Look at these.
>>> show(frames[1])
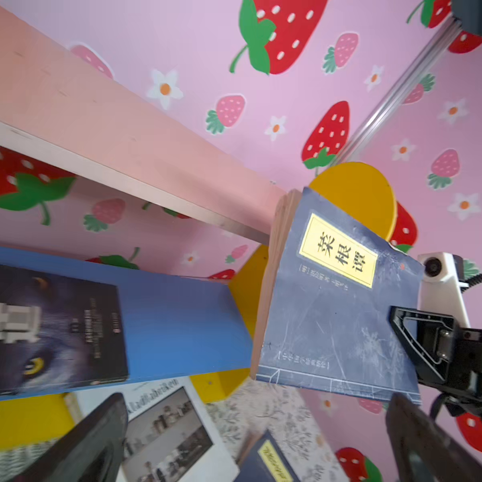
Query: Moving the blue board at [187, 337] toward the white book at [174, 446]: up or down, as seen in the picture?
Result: Down.
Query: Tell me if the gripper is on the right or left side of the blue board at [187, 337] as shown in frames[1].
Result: Right.
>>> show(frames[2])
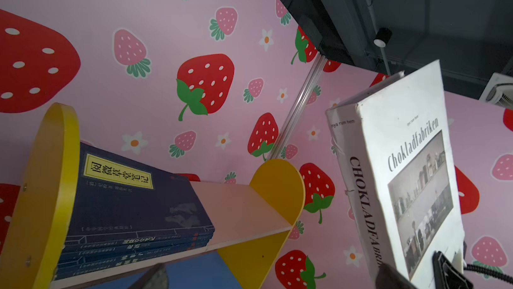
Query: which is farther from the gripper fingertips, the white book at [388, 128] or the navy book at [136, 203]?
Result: The navy book.
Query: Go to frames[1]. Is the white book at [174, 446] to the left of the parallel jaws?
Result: Yes.
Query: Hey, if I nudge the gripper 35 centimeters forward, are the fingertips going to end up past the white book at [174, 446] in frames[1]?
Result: Yes.
